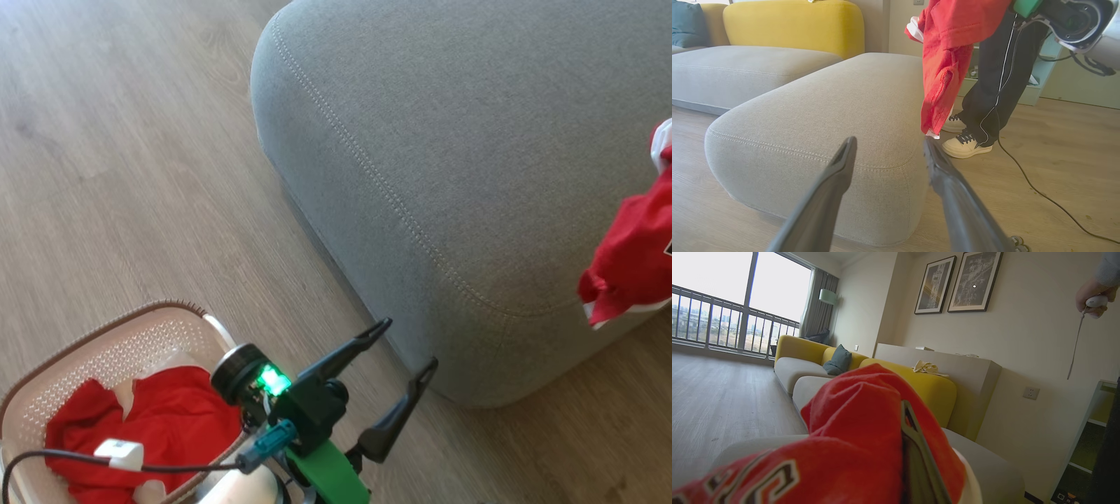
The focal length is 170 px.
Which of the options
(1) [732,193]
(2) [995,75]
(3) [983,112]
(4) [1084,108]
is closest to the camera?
(1) [732,193]

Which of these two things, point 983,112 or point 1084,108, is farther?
point 1084,108

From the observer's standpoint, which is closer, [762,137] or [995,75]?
[762,137]

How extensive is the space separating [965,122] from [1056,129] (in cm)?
76.2

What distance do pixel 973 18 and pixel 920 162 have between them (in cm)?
28.6

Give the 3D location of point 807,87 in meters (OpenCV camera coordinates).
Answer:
(-0.278, -0.109, 0.548)

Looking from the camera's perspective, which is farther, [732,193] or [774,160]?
[732,193]

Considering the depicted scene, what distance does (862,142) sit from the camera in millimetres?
354

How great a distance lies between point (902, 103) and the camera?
500mm

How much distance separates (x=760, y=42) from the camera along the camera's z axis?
1272mm

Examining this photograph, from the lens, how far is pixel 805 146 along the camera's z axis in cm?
35.0

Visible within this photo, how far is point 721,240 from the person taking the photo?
1.569 feet

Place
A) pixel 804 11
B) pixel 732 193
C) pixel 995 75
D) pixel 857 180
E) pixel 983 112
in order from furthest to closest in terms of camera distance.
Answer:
pixel 804 11
pixel 983 112
pixel 995 75
pixel 732 193
pixel 857 180

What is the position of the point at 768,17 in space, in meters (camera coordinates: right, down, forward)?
(-0.899, -0.739, 1.180)

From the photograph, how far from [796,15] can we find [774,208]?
4.050 feet

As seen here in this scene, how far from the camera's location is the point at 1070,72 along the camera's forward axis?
1507 mm

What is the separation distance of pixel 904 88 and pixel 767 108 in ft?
1.32

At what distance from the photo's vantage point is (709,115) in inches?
40.23

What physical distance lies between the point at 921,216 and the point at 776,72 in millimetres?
861

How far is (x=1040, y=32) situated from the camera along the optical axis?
1.723ft

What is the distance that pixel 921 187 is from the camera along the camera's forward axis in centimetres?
37.6

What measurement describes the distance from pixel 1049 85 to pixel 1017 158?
123.9 centimetres

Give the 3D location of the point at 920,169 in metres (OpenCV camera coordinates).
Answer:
(0.056, 0.105, 0.370)
